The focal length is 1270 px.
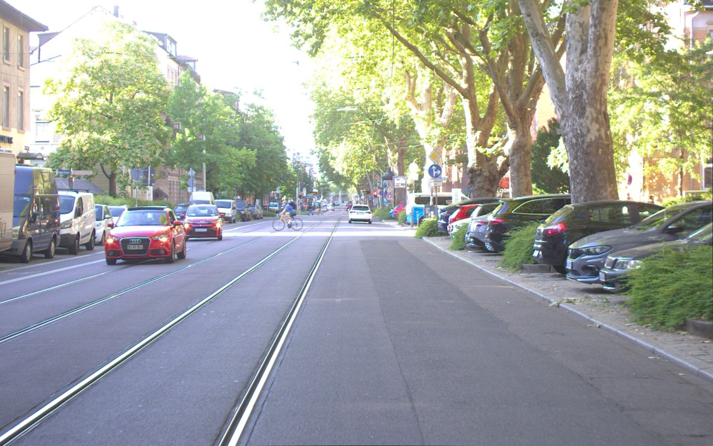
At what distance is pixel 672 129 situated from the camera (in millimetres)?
59039

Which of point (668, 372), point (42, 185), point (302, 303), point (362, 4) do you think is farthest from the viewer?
point (362, 4)

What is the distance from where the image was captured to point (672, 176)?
71.4 meters

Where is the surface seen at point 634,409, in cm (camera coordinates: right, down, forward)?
(212, 143, 960)

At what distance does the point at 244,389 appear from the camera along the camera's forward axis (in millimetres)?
10322

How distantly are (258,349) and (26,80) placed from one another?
48312 mm

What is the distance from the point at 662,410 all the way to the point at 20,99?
51603mm

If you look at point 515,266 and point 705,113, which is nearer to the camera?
point 515,266

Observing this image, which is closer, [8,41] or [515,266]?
[515,266]

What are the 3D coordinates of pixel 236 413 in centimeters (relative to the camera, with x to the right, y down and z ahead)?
(-85, 139, 916)

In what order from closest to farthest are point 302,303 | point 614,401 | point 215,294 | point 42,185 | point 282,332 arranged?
1. point 614,401
2. point 282,332
3. point 302,303
4. point 215,294
5. point 42,185

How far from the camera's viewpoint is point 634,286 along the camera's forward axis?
54.1 feet

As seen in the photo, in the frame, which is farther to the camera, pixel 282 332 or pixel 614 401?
pixel 282 332

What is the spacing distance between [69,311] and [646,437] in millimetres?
10926

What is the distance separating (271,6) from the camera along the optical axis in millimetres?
45214

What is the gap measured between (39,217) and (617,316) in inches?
869

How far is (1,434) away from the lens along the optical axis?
27.2ft

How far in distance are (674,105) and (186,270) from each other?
36118mm

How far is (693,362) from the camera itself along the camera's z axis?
475 inches

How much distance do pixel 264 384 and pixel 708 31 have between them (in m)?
64.0

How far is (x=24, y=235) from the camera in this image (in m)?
34.6

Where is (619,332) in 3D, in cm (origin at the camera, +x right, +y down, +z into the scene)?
(319, 137, 1531)

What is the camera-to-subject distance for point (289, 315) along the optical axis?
17036 mm
